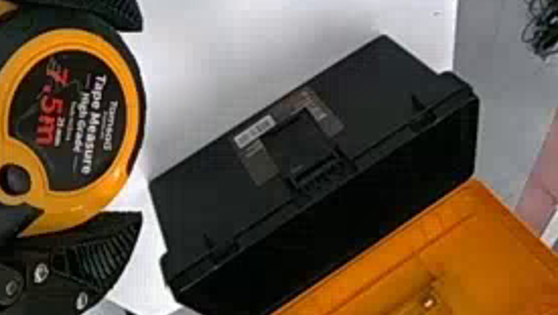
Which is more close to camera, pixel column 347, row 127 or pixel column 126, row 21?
pixel column 126, row 21
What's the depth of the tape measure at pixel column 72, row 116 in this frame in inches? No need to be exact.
6 inches
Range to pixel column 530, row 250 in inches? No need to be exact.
20 inches
